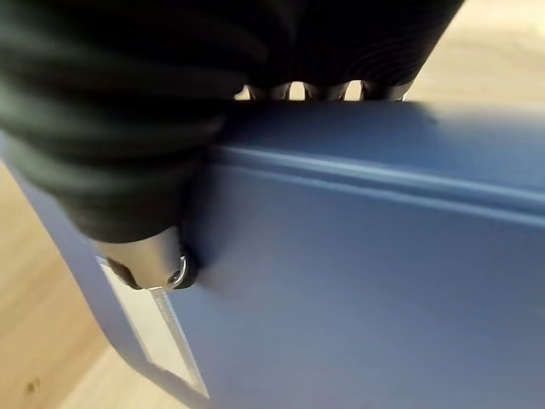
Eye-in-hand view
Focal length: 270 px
Camera distance of pixel x=212, y=230 (m)? No need to be exact.
0.09 m, roughly.

Would you say pixel x=211, y=342 is behind pixel x=313, y=370, depth-wise, from the camera's view? Reply YES or NO.
YES

Estimate the true distance between pixel x=365, y=383 and pixel x=211, y=342. (in m) No need to be exact.
Straight line: 0.07 m.

How far away does pixel x=406, y=397 sit from the point where this was shot (m)? No need to be exact.
About 0.08 m from the camera.

